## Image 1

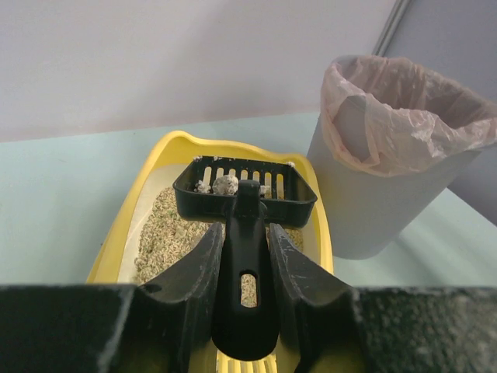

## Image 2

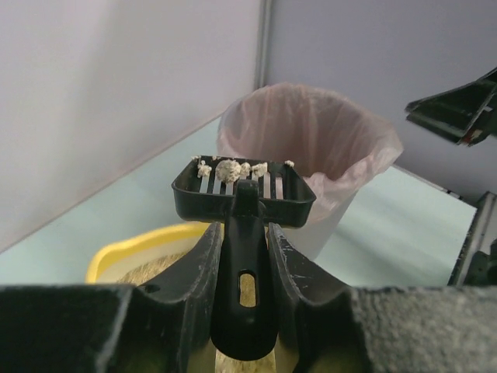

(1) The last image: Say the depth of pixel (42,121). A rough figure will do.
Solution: 54 centimeters
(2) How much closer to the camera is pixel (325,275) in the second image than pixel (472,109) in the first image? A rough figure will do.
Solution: 36 centimeters
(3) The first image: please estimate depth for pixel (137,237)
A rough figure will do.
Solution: 45 centimeters
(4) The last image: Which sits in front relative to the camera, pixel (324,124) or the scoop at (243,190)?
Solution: The scoop at (243,190)
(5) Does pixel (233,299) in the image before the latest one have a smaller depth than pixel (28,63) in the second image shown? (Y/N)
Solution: Y
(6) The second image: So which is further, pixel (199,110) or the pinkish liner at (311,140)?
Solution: Pixel (199,110)
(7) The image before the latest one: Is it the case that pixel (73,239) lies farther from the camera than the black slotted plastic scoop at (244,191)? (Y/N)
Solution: Y
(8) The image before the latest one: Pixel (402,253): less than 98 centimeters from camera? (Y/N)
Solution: Y
